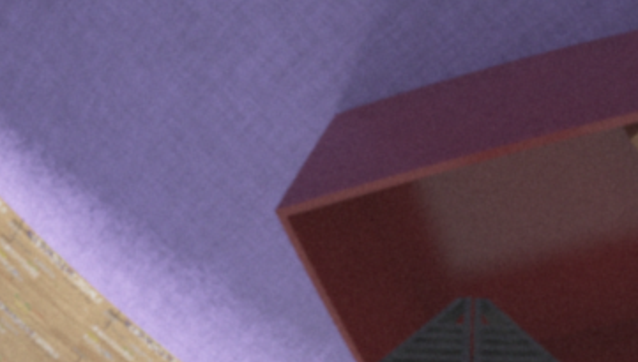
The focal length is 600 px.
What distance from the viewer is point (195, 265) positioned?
331 mm

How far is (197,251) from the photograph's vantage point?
1.069 ft

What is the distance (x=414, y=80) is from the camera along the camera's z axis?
10.01 inches

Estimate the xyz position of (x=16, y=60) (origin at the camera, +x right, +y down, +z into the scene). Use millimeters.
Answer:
(-167, -66, 301)

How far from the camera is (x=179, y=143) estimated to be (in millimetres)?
298

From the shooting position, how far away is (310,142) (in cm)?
28.0

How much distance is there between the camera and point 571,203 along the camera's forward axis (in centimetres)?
25.7

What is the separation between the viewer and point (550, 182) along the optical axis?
25.5 cm

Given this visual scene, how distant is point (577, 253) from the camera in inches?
10.53

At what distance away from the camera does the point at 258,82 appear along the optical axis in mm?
273
